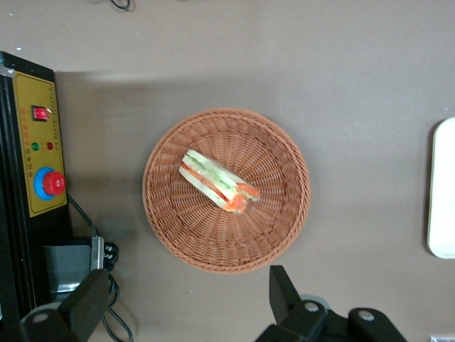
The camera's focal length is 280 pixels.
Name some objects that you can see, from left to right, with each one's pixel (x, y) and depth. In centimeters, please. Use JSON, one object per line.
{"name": "black yellow control box", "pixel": [34, 213], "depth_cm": 44.8}
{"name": "brown wicker basket", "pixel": [205, 236], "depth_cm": 53.6}
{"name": "wrapped sandwich", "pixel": [231, 193], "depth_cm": 40.5}

